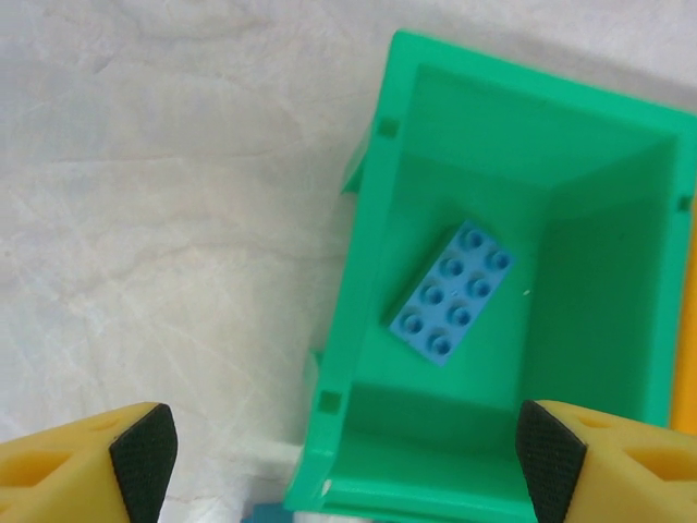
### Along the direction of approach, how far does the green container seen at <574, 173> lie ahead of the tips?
13 centimetres

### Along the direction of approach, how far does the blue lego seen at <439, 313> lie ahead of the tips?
10 centimetres

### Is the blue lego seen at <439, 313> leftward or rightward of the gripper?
right

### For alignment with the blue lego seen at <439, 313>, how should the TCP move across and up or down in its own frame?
right 4 centimetres; down 3 centimetres

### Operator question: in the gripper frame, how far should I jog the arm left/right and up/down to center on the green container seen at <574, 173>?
right 11 centimetres; up 2 centimetres

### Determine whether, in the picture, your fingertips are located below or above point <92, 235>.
below

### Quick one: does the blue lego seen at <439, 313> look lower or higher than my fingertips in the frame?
higher

